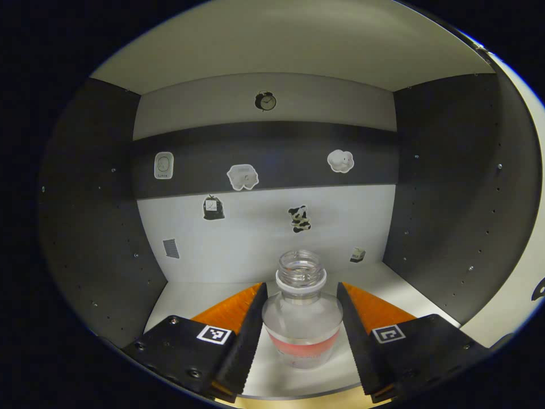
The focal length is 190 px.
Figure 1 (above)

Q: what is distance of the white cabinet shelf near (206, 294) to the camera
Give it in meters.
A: The camera is 0.292 meters from the white cabinet shelf near (206, 294).
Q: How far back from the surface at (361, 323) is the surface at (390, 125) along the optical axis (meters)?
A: Just about 0.188 meters.
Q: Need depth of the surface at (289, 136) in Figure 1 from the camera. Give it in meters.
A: 0.257 meters, roughly.
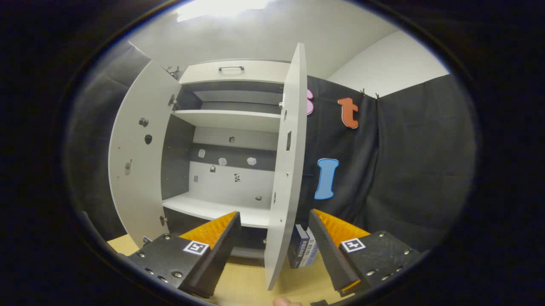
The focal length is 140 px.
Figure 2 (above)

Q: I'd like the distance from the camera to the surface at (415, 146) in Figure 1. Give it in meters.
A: Estimated at 0.226 meters.
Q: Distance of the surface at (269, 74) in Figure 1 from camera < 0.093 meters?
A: no
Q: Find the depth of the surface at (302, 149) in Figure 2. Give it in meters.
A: That's 0.203 meters.
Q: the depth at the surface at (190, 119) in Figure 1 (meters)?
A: It's about 0.236 meters away.
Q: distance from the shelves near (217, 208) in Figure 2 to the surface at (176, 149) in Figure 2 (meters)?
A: About 0.355 meters.
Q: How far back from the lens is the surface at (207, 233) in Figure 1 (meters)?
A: I'd say 0.290 meters.
